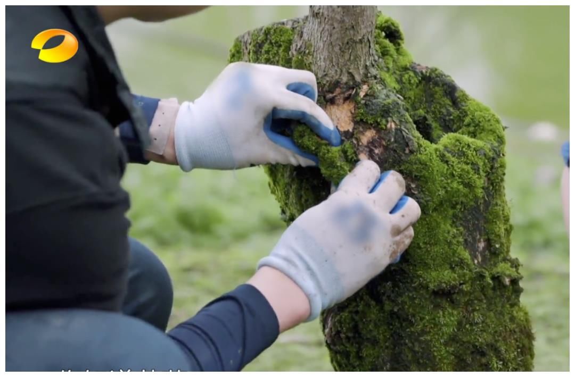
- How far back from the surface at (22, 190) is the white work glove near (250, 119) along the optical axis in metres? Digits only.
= 0.229
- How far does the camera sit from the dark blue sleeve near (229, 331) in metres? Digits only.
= 1.120
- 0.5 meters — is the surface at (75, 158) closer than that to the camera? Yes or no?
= No.
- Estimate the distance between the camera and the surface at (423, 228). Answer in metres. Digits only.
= 1.252
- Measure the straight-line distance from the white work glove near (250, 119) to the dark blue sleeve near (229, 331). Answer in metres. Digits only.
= 0.276
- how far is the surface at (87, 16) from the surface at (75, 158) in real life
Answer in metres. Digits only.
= 0.158
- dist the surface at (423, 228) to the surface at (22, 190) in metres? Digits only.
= 0.496
